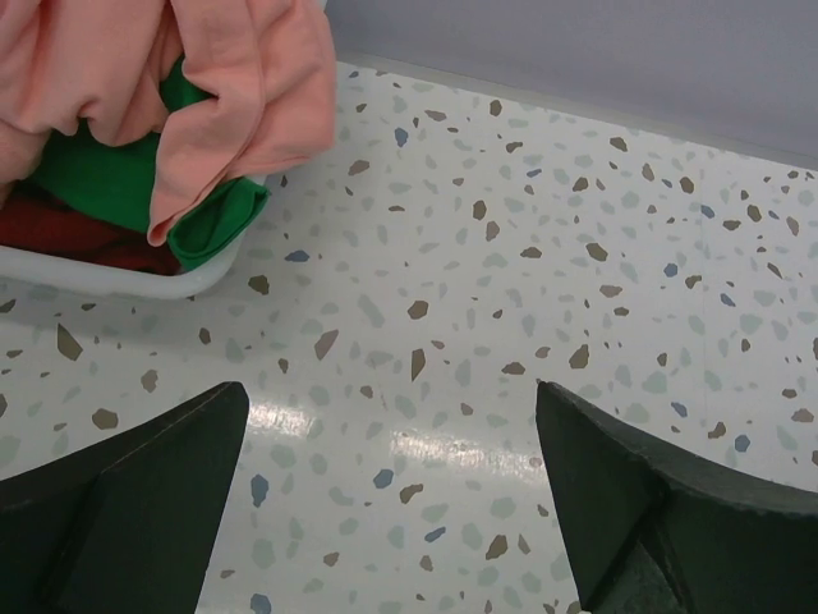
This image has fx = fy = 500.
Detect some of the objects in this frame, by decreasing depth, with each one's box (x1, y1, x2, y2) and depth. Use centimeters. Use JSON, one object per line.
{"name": "dark red cloth", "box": [0, 191, 180, 275], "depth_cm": 32.2}
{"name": "green cloth", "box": [27, 59, 268, 270], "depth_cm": 31.3}
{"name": "pink cloth", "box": [0, 0, 335, 246], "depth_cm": 30.2}
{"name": "white plastic basket", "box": [0, 233, 244, 299], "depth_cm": 28.8}

